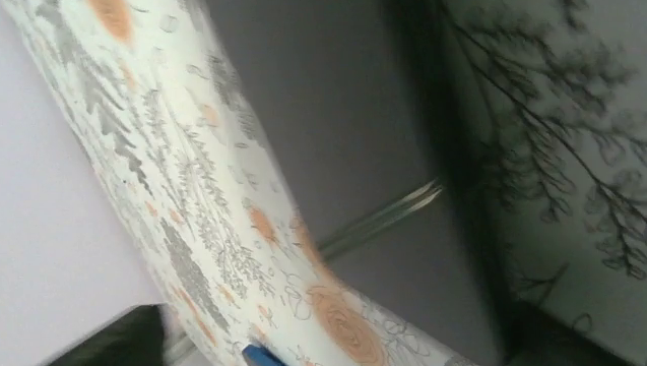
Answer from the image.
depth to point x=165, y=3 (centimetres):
14.2
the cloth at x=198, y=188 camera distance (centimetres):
22.2
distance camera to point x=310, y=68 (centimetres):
8.6
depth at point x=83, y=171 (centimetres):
47.2
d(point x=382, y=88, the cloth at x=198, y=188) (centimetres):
16.6
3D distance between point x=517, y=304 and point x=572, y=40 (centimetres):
5.3
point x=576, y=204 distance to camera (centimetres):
7.2
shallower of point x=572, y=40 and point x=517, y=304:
point x=572, y=40
